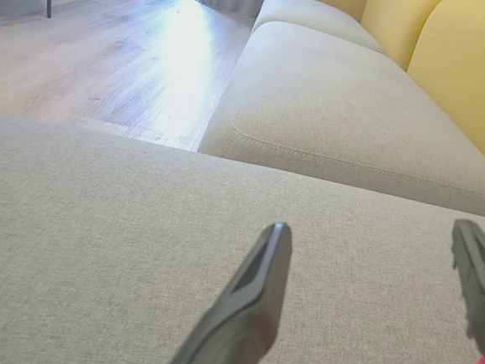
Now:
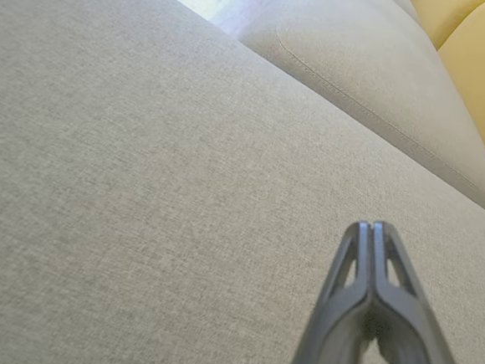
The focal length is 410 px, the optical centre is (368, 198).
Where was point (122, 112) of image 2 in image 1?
[54, 282]
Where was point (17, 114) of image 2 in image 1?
out of view
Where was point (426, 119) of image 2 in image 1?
[403, 146]
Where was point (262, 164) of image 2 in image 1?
[211, 277]
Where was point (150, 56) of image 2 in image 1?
[83, 210]
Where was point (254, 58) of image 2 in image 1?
[200, 162]
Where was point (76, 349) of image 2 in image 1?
out of view
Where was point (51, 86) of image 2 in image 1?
out of view
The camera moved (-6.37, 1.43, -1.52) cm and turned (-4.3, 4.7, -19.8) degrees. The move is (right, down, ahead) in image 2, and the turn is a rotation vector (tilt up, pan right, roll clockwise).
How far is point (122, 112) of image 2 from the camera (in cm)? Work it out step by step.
Match in image 1: (54, 282)
Lens distortion: too large to triangulate
Estimated depth ≈ 23.7 cm
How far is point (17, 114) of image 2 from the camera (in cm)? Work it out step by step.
Match in image 1: out of view, so can't triangulate
Estimated depth ≈ 19.4 cm
